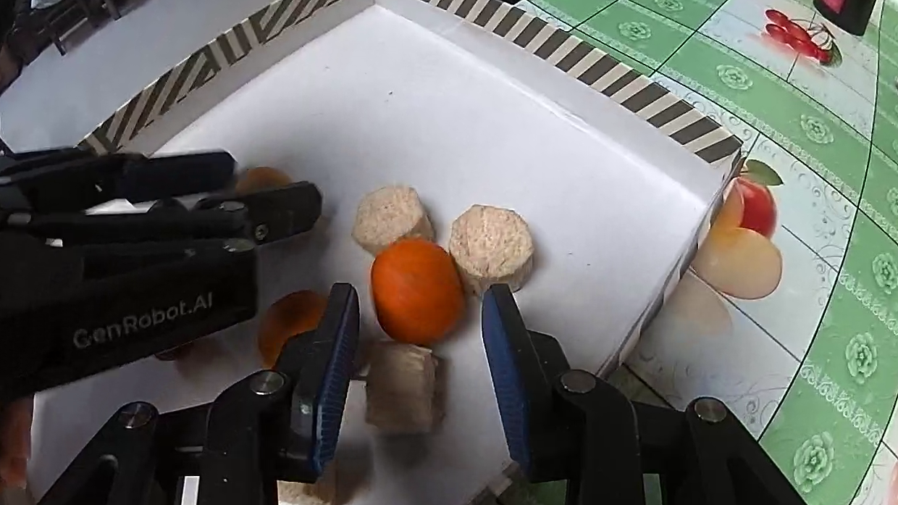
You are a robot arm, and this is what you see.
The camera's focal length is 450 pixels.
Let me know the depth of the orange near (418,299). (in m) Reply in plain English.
The distance from the camera to the orange near (418,299) is 0.126 m.
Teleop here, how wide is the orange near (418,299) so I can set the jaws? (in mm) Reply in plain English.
Side to side, the width of the orange near (418,299) is about 27 mm.
